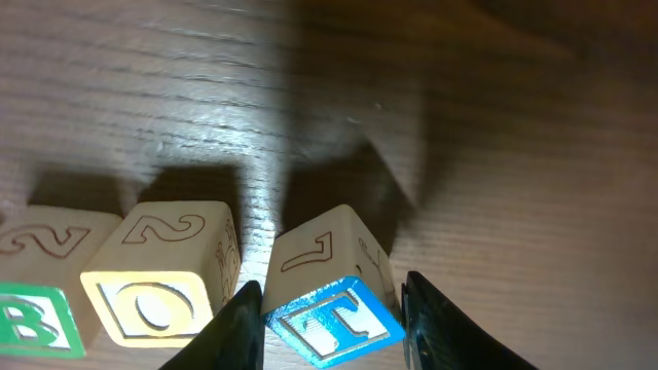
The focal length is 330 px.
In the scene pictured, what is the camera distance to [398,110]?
0.298ft

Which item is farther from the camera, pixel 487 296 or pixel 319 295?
pixel 487 296

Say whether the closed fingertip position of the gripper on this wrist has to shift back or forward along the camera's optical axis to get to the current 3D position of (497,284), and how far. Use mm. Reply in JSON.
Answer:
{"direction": "forward", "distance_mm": 30}

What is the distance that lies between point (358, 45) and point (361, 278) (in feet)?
0.187

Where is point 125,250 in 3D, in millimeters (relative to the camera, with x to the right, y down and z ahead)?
(-52, 17, 86)

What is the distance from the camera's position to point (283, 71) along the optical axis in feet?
0.280

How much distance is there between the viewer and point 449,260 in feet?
0.389

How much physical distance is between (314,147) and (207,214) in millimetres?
38

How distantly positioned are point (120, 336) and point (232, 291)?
31mm

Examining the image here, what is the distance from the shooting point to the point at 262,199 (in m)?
0.105

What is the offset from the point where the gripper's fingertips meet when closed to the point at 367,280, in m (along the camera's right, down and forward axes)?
(0.011, -0.011, -0.012)

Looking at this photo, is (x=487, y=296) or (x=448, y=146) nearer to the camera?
(x=448, y=146)

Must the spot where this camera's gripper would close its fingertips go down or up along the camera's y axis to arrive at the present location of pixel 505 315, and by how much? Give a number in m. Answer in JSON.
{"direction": "down", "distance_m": 0.018}

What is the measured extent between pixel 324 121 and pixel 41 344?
0.100m

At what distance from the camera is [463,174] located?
0.101 metres

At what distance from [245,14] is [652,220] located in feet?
0.467

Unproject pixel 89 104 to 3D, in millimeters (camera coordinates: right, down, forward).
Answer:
(-63, -21, 89)

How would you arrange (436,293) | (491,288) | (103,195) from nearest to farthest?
(436,293) → (103,195) → (491,288)

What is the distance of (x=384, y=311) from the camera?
8.3 cm

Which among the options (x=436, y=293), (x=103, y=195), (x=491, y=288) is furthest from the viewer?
(x=491, y=288)

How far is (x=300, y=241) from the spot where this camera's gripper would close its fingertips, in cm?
2.0

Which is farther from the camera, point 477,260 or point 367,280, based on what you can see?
point 477,260

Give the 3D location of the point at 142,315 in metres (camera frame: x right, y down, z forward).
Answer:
(-0.048, 0.035, 0.087)

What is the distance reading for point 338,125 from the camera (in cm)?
9.3

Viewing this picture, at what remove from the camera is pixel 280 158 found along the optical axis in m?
0.098

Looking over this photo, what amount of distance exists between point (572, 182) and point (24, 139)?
0.163 metres

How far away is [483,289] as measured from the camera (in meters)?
0.126
